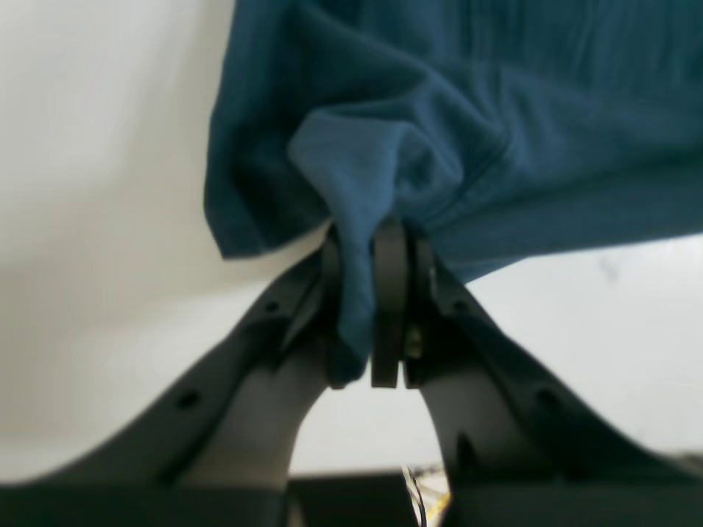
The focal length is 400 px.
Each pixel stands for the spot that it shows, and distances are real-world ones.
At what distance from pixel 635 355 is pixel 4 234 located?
0.29 metres

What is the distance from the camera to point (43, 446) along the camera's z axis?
0.611ft

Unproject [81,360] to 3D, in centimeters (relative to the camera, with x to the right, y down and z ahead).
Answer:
(-11.7, 4.2, 17.8)

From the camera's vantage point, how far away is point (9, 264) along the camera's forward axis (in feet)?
0.56

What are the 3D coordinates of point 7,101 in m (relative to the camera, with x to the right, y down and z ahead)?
(-0.133, -0.063, 0.159)

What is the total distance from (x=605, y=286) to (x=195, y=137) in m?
0.20

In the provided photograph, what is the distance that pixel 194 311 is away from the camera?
17.2cm

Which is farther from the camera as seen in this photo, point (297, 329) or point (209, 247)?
point (209, 247)

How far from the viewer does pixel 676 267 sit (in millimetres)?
182

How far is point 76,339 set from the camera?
0.579 feet

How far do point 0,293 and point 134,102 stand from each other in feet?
0.32

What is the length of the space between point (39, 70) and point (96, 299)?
0.09 meters

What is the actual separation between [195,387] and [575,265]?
0.595 ft

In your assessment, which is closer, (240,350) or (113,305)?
(240,350)

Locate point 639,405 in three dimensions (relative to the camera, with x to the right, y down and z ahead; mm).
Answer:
(148, 73, 194)

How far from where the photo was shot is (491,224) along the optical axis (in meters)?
0.15

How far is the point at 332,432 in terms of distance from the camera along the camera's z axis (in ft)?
0.62

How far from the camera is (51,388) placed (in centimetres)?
18.1

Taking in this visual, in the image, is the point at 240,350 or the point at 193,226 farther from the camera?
the point at 193,226

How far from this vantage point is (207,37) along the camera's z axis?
0.504ft

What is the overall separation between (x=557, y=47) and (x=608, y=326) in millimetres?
129
